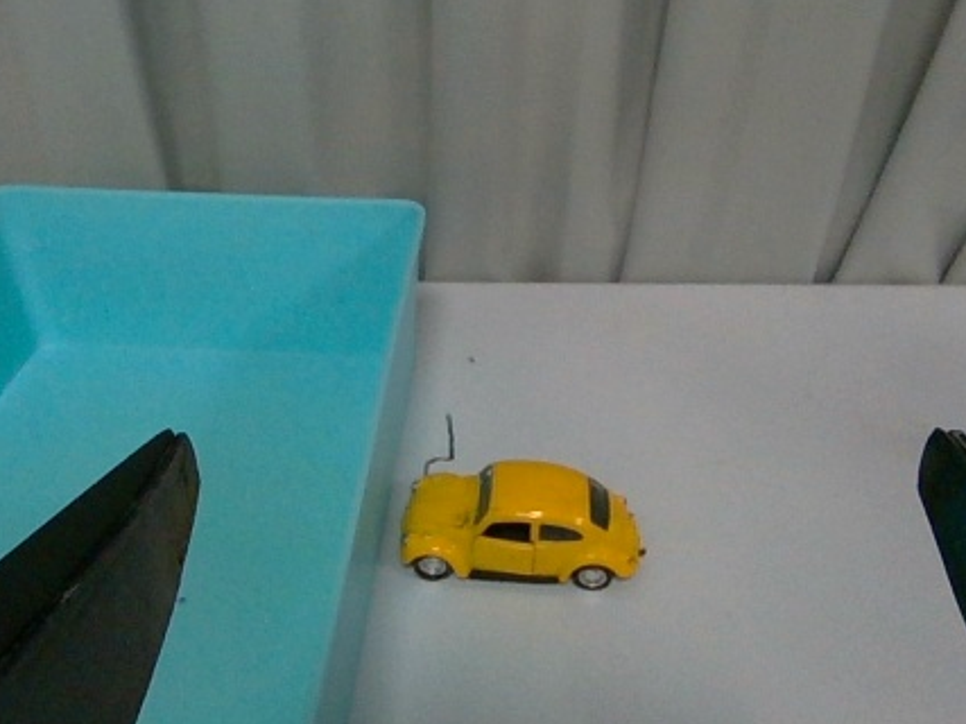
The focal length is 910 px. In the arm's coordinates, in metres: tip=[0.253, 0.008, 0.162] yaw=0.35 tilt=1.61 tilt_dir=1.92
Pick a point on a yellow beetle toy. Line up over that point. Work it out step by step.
Yellow beetle toy: pixel (525, 523)
Going straight down, the gripper lands: below the image
Error right in the image ≈ 0.024 m
Error up in the image ≈ 0.201 m
Image right, in the arm's axes = (cos(yaw), sin(yaw)) = (cos(0.35), sin(0.35)) = (0.939, 0.343)
Image up, in the arm's axes = (-sin(yaw), cos(yaw)) = (-0.343, 0.939)
Move = error right * image right + error up * image up = 0.024 * (0.939, 0.343) + 0.201 * (-0.343, 0.939) = (-0.046, 0.197) m
Goal = tip + move = (0.253, 0.008) + (-0.046, 0.197) = (0.207, 0.205) m
Length of the move = sqrt((-0.046)^2 + 0.197^2) = 0.202 m
Already lined up (within 0.02 m)? 0.202 >= 0.02, so no
